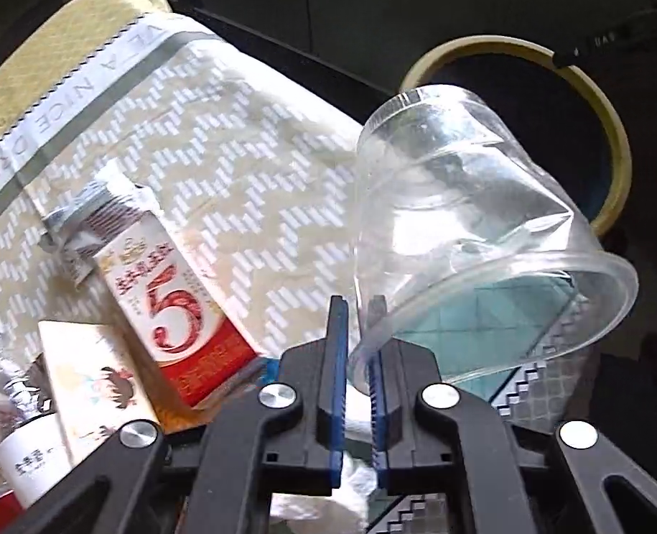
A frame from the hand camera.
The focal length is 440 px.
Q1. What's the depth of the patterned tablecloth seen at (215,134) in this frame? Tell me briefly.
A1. I'd say 0.308 m.

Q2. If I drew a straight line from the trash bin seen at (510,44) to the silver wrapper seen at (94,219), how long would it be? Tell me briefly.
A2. 0.406 m

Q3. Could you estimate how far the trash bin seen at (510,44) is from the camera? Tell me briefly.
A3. That's 0.376 m.

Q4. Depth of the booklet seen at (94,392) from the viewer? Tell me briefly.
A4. Around 0.216 m.

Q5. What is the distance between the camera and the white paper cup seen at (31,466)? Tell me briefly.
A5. That's 0.175 m.

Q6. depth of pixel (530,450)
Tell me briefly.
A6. The camera is 0.072 m from pixel (530,450).

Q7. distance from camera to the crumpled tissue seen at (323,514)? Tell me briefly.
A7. It's 0.203 m away.

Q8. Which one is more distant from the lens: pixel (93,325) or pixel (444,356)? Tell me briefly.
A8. Pixel (93,325) is the more distant one.

